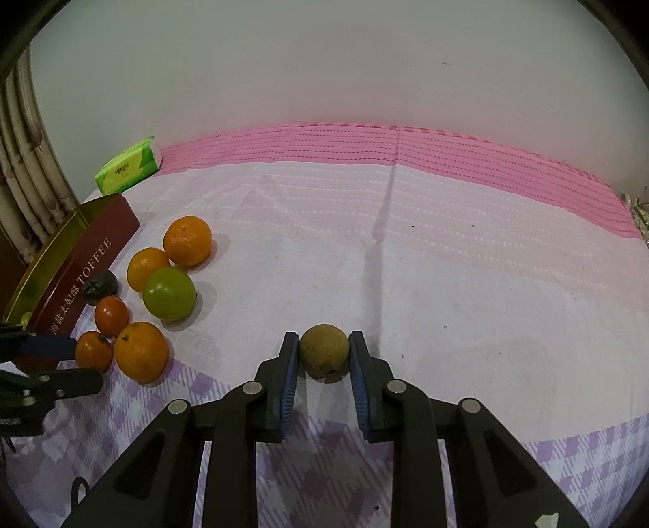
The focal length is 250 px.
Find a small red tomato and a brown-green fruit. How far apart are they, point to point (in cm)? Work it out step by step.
Small red tomato: at (111, 312), depth ≈ 13.2 cm
Brown-green fruit: at (323, 343), depth ≈ 10.6 cm
Gap across the image ≈ 15.2 cm
Depth gap = 13.2 - 10.6 = 2.6 cm
Straight-line distance = √(gap across the image² + depth gap²) = √(15.2² + 2.6²) = 15.4 cm
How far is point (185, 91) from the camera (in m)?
0.343
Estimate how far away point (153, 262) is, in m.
0.153
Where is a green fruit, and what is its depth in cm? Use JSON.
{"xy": [170, 292], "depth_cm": 13.1}
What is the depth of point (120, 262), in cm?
20.1
